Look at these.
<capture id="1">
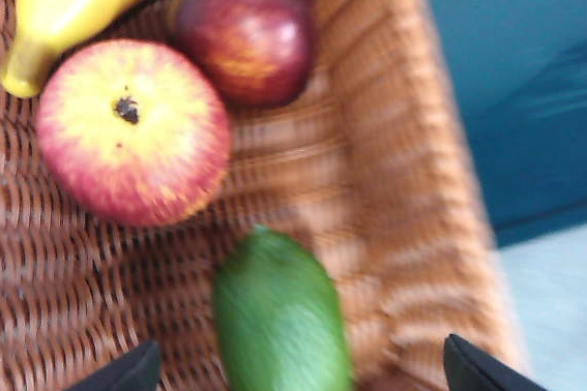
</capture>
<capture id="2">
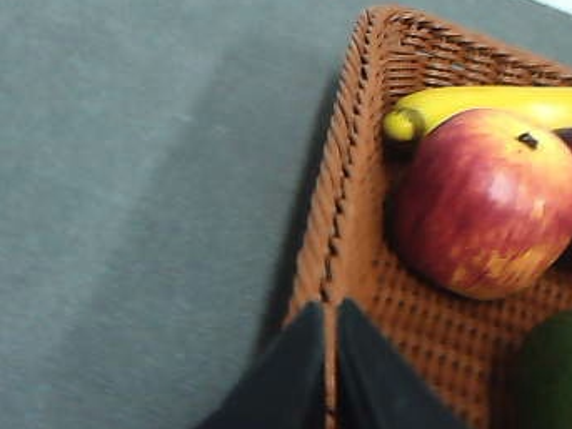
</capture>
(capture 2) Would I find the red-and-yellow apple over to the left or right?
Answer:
right
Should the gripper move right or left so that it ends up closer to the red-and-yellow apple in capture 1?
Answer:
left
